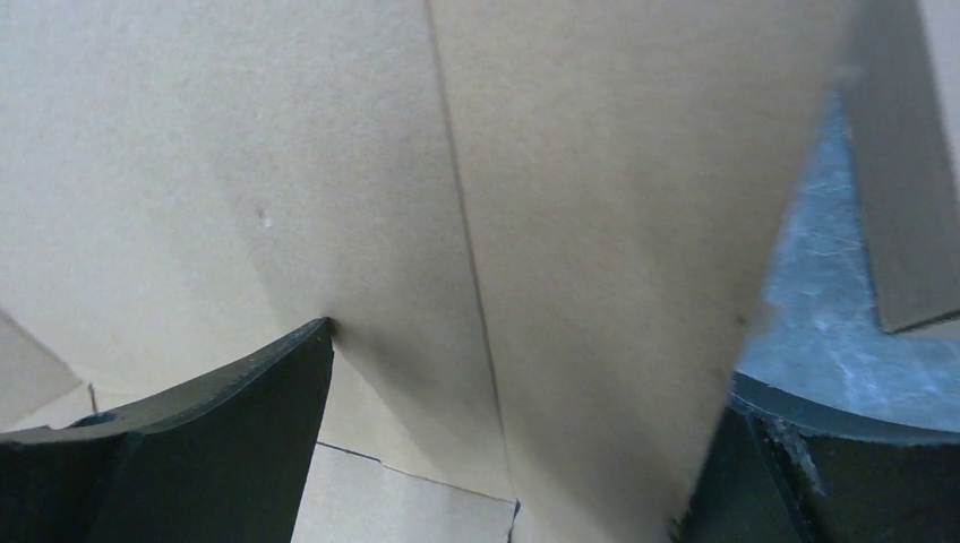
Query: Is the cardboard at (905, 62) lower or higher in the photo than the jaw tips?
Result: Higher.
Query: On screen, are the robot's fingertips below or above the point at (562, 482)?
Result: Above.
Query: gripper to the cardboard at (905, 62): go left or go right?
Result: Right.
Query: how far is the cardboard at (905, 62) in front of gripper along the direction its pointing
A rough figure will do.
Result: Roughly 12 cm.
